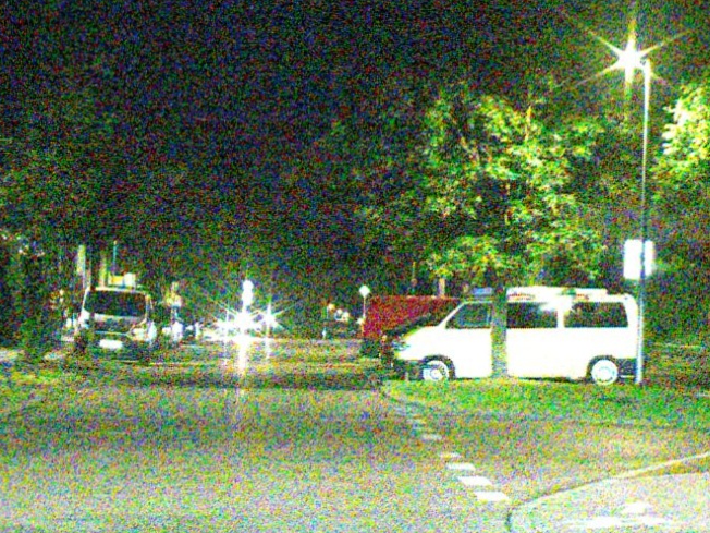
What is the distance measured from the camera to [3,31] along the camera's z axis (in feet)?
156

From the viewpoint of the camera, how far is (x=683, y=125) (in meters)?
71.7

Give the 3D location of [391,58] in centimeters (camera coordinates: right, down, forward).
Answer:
(68, -389, 7026)

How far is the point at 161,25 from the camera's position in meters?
59.4

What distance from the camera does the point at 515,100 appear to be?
69.7 metres

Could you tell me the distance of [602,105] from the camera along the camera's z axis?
7407 cm

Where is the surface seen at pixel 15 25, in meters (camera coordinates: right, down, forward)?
(-4.36, -3.07, 48.04)

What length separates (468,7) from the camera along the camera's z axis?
228 ft

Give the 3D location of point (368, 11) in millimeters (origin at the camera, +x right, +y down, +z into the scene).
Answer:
(256, -4769, 70459)

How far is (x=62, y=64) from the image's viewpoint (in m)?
57.2

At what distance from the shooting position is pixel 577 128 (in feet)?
233

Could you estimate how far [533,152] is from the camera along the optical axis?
237 feet
